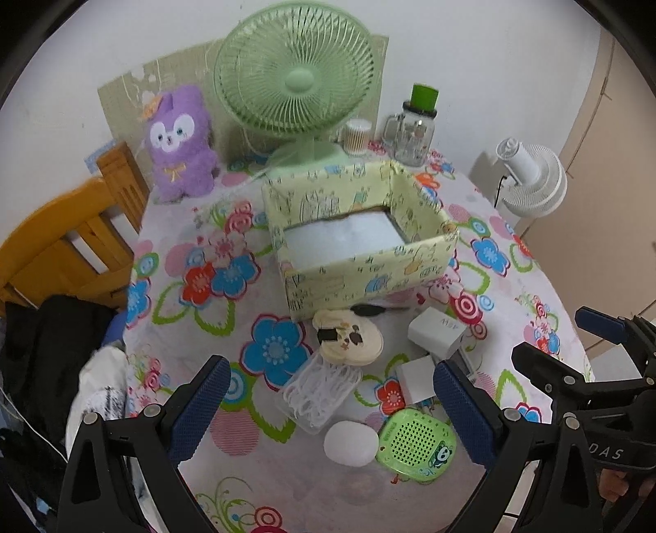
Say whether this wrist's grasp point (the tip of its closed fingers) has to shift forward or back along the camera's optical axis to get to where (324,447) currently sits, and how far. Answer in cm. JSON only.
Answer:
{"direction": "forward", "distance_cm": 8.0}

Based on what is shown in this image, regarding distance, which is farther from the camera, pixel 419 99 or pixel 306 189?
pixel 419 99

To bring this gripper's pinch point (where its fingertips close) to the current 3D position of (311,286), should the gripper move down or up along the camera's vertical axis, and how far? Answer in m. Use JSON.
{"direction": "up", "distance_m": 0.035}

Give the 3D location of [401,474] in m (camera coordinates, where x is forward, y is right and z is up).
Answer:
(0.204, 0.075, -0.199)

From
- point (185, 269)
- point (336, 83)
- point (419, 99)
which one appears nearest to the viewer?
point (336, 83)

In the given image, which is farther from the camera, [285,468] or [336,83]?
[336,83]

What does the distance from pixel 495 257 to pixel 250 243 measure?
1.316ft

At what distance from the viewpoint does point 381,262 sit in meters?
0.232

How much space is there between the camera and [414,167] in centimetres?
48.8

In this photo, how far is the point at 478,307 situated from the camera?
12.33 inches

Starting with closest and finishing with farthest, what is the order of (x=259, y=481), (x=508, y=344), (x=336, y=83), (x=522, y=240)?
(x=259, y=481)
(x=336, y=83)
(x=508, y=344)
(x=522, y=240)

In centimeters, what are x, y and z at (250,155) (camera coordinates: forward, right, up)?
(48.4, -17.8, 29.1)

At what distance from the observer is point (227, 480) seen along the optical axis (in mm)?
191

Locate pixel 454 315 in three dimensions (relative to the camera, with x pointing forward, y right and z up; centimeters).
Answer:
(30.6, 16.5, -3.9)

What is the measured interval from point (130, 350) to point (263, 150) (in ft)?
1.535

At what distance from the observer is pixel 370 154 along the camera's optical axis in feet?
1.654

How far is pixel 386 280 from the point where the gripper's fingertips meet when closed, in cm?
15.5

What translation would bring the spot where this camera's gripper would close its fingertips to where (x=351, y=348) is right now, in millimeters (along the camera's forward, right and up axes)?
(117, 21, -27)

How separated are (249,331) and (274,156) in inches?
14.12

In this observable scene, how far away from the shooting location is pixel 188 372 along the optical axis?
251 mm

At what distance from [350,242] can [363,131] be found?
0.276 metres

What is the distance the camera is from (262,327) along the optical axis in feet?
0.944

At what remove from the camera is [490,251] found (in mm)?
371

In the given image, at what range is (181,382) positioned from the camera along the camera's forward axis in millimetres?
244

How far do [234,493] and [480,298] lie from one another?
39.9 cm

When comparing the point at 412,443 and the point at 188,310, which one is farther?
the point at 188,310

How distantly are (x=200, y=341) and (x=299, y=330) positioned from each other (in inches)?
4.86
